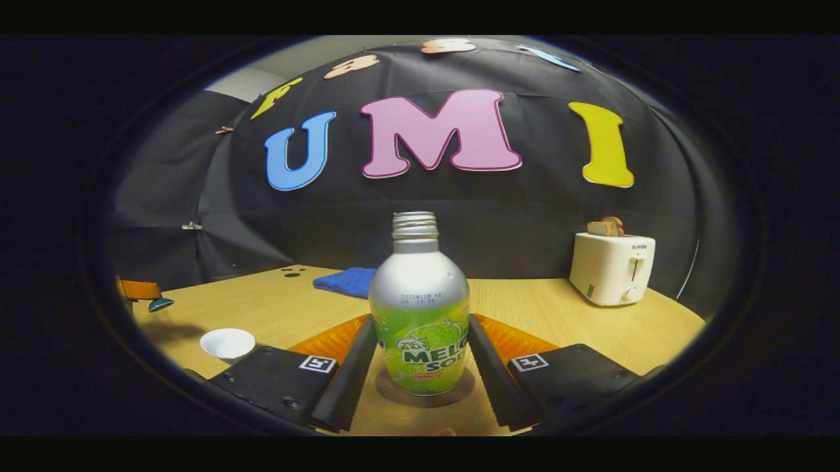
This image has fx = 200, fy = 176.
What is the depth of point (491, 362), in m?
0.08
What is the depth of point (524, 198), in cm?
39.3
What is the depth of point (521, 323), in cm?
25.7
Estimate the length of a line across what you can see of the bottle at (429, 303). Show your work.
Real size ≈ 6.0 cm
Edges: (370, 303), (468, 303)
Size in the image = 468 − 370 = 98 px
